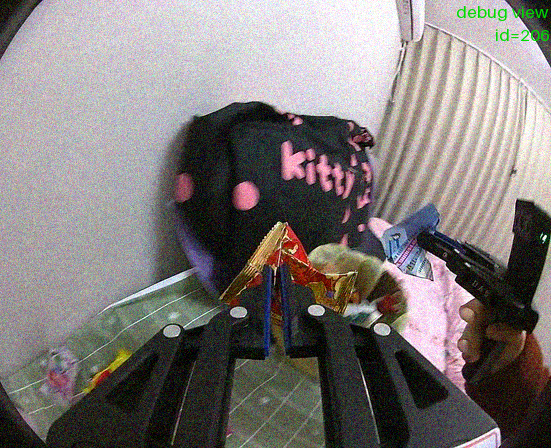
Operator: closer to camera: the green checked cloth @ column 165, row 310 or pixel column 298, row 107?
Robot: The green checked cloth @ column 165, row 310
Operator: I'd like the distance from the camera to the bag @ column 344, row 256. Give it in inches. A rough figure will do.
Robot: About 15 inches
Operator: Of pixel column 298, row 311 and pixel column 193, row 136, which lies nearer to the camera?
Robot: Pixel column 298, row 311
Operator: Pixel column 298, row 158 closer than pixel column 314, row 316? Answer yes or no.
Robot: No
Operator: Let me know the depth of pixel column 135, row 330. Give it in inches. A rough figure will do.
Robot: About 9 inches
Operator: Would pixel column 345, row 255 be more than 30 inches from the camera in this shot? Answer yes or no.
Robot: No
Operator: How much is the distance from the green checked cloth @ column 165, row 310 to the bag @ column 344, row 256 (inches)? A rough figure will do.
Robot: About 13 inches
